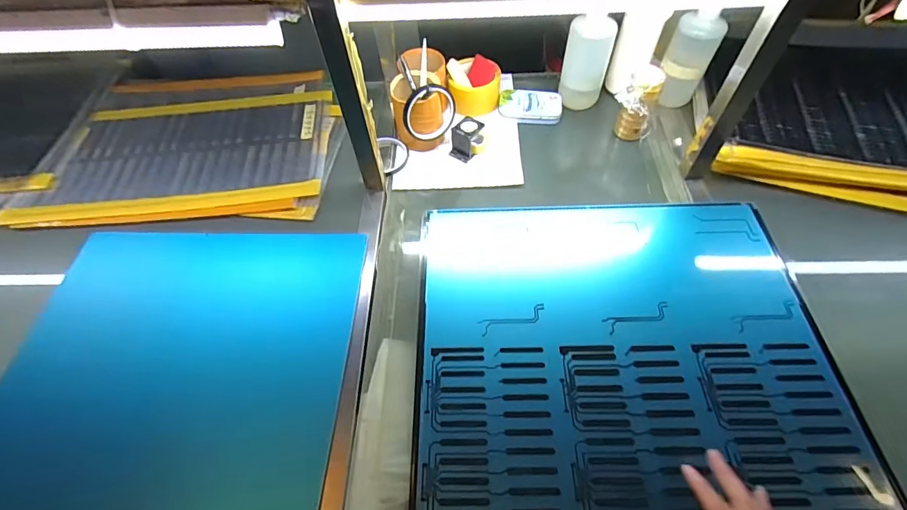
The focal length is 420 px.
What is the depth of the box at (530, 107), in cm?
75.5
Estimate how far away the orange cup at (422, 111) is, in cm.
70.2
